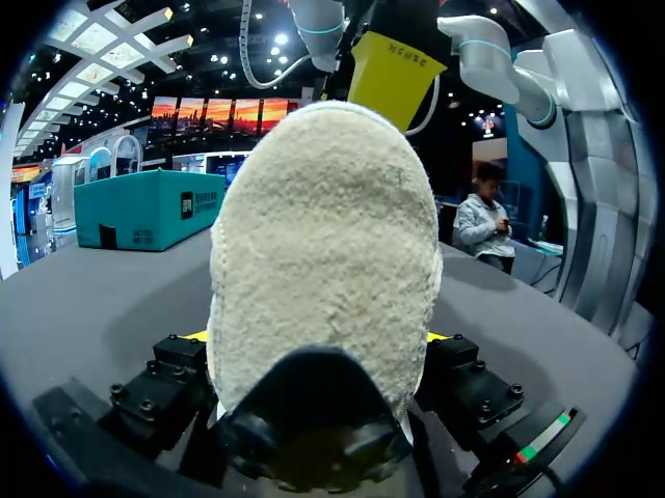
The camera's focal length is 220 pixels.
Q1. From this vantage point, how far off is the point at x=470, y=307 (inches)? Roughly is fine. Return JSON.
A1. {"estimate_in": 8}

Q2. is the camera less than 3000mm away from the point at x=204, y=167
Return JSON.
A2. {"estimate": false}

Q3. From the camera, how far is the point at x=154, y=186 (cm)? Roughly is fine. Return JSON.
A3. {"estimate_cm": 27}

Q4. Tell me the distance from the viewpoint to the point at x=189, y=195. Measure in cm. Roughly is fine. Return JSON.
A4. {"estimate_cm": 39}

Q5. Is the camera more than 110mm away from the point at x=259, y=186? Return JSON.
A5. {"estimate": false}

